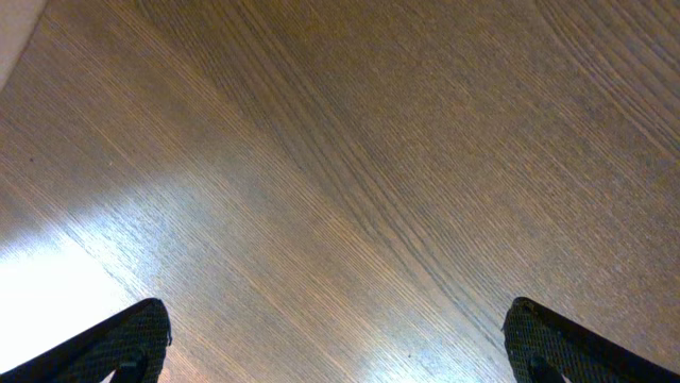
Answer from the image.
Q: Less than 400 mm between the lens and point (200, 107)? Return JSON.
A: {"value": true}
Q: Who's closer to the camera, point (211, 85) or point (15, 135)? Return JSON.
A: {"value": "point (211, 85)"}
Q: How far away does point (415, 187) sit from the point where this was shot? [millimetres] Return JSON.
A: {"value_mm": 237}
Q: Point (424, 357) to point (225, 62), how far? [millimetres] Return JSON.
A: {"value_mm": 264}
